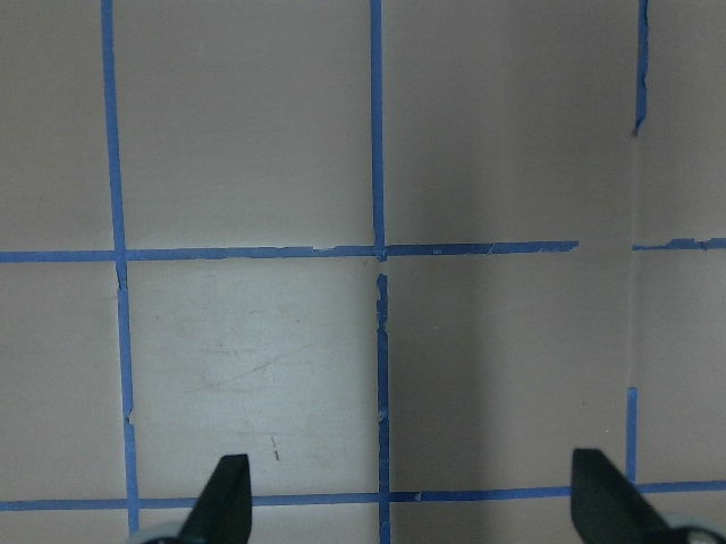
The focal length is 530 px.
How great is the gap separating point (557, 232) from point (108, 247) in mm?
419

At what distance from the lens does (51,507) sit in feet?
1.657

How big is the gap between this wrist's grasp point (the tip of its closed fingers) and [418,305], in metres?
0.340

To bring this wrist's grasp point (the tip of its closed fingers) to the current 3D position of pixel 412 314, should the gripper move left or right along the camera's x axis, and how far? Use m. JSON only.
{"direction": "right", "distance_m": 0.031}

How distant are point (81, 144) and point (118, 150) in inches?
1.34

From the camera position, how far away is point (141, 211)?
1.591 ft

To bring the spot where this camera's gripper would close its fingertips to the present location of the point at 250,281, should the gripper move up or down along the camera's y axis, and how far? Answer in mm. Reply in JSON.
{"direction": "up", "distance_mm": 50}

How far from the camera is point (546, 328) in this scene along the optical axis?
0.502 metres

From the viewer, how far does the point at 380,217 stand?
0.490m

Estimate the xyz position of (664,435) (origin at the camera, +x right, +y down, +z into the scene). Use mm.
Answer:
(291, 158, 512)

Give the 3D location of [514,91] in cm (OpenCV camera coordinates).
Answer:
(13.6, -16.9, 48.4)

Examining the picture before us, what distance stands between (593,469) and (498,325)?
1.231 feet

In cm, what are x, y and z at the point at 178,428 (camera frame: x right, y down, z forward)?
(-17.9, 14.8, 50.2)

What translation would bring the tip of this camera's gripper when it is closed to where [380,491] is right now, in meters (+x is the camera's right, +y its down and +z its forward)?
(0.001, 0.154, 0.350)

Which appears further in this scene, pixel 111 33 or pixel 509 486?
pixel 509 486

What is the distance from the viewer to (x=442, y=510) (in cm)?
51.3

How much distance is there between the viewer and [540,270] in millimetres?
497

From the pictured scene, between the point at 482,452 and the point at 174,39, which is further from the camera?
the point at 482,452

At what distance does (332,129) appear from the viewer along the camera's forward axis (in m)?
0.483

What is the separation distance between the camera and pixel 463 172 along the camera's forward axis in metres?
0.489

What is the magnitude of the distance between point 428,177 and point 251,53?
0.196 metres

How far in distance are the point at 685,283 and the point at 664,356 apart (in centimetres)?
7.2

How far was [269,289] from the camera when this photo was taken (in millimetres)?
493

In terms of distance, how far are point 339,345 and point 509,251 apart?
0.183 metres
